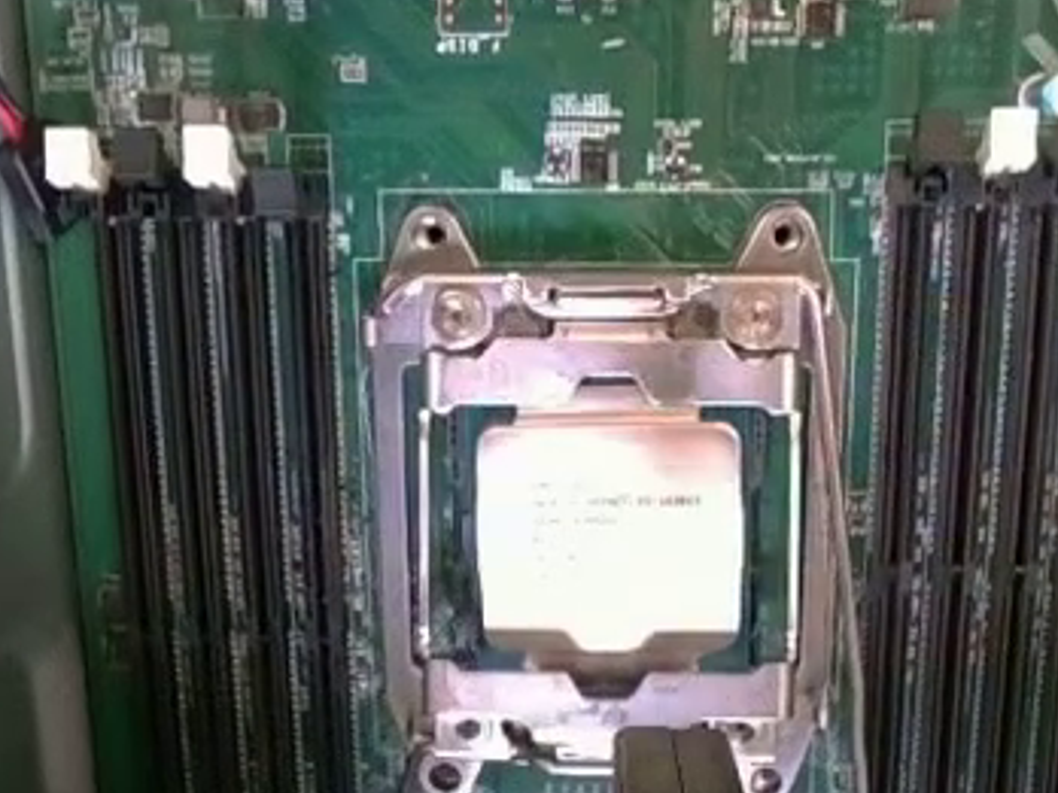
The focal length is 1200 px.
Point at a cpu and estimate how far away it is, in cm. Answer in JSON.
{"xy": [606, 530], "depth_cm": 19.1}
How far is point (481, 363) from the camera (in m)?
0.188
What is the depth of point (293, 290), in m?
0.190
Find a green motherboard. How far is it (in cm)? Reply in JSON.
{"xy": [643, 19], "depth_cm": 18.3}
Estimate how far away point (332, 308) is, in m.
0.193
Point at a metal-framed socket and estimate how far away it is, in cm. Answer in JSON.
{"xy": [411, 600], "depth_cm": 20.3}
